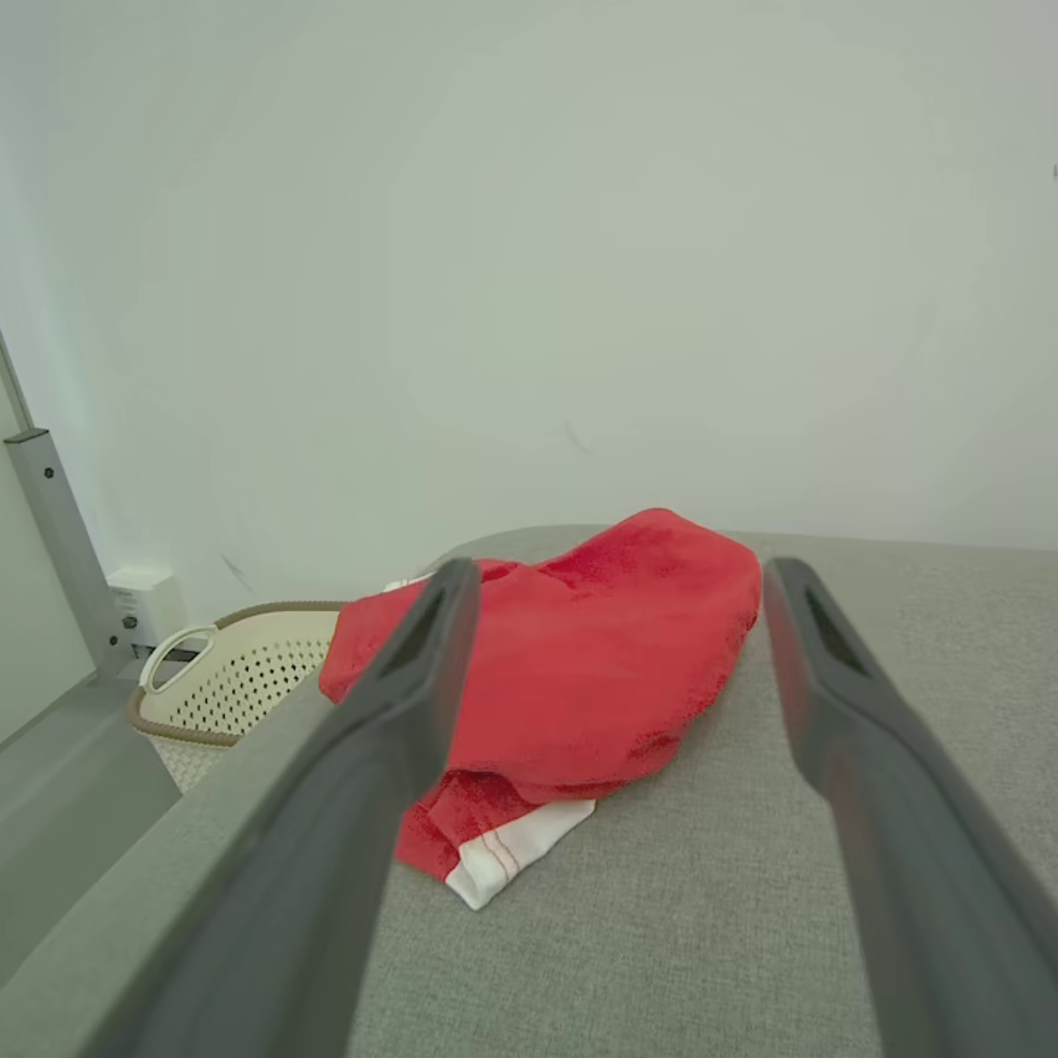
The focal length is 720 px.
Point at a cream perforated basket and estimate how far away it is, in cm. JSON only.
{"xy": [269, 641], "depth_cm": 81.9}
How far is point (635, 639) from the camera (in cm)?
28.7
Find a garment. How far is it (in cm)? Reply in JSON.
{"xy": [616, 622], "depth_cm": 30.2}
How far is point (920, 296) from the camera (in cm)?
56.4
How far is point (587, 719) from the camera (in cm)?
26.1
